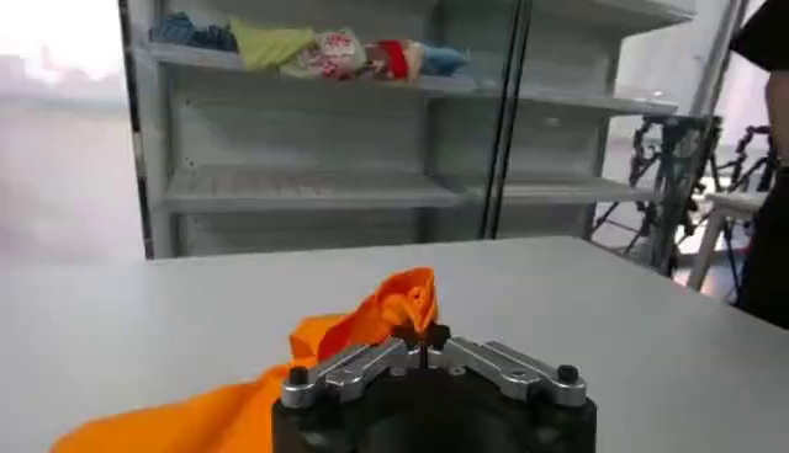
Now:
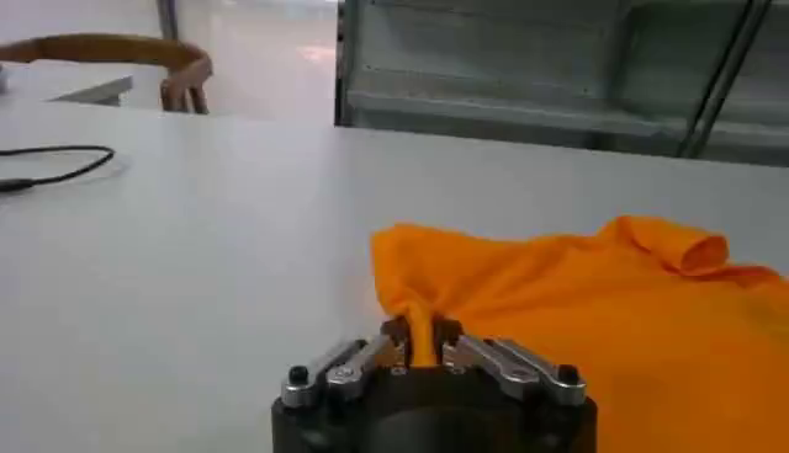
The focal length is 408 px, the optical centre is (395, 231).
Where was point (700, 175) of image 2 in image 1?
[460, 265]
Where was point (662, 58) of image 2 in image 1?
[460, 138]
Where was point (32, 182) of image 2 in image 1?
out of view
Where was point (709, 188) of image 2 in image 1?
[462, 280]
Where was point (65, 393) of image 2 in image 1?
out of view
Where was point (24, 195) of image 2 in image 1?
out of view
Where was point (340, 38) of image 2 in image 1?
[143, 149]
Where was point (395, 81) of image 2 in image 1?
[216, 181]
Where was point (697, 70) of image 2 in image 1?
[484, 149]
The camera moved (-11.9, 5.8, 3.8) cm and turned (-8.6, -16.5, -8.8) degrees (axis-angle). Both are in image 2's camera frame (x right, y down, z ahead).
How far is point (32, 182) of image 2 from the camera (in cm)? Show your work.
Match in image 1: out of view, so can't triangulate
Depth by eye: about 30.9 cm
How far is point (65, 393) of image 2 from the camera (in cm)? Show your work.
Match in image 1: out of view, so can't triangulate
Depth by eye: about 16.6 cm
